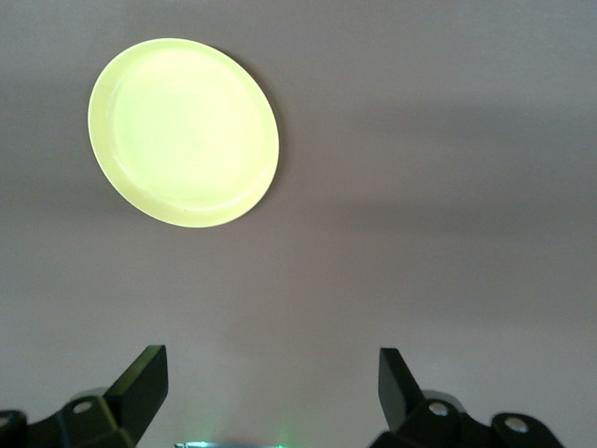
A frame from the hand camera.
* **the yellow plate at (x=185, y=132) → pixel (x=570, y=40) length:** 367 millimeters.
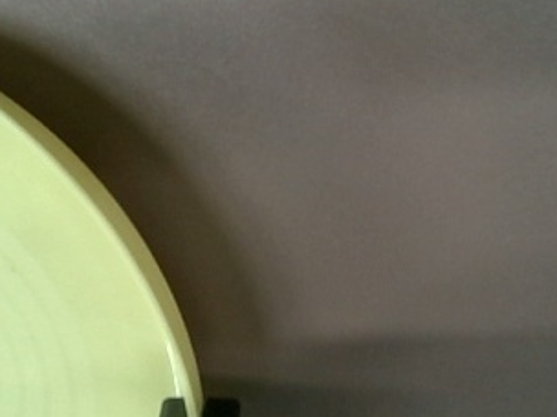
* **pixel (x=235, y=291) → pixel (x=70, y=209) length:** 39 millimeters.
